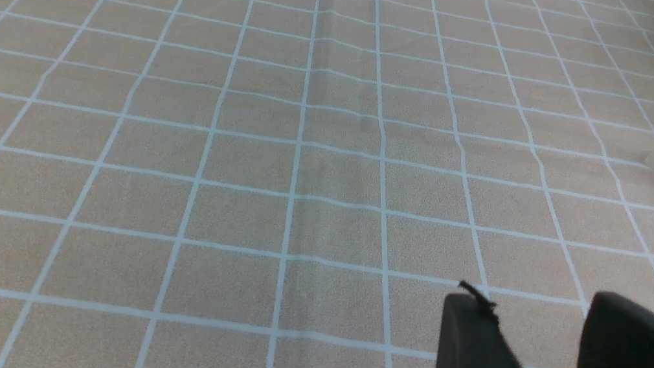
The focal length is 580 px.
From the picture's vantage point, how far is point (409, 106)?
38.9 cm

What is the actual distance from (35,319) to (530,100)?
0.349 metres

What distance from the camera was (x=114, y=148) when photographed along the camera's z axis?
0.300 m

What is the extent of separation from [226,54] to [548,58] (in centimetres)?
26.4

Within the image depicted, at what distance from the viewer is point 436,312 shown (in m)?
0.269

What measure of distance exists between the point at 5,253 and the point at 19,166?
2.09 inches

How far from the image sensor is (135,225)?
0.267 m

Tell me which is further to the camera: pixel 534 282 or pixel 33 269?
pixel 534 282

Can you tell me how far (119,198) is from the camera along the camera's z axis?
0.276 m

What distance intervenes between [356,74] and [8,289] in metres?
0.257

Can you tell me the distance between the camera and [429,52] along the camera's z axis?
448 mm

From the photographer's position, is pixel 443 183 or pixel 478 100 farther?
pixel 478 100

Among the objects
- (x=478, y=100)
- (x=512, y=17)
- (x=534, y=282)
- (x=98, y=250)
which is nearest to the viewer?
(x=98, y=250)

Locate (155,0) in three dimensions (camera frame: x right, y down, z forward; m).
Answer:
(-0.123, -0.131, 0.419)

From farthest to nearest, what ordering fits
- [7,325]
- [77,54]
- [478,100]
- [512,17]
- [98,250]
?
1. [512,17]
2. [478,100]
3. [77,54]
4. [98,250]
5. [7,325]

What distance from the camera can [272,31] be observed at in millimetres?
422

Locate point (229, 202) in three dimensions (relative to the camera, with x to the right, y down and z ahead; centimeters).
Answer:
(-4.9, 0.9, 29.0)

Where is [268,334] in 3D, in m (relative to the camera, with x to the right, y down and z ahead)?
(-0.024, 0.062, 0.240)

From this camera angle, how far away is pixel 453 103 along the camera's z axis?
15.87 inches

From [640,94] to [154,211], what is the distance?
39.1 cm

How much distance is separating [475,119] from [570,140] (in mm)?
66

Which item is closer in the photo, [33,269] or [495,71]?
[33,269]

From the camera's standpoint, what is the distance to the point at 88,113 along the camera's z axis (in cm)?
31.4
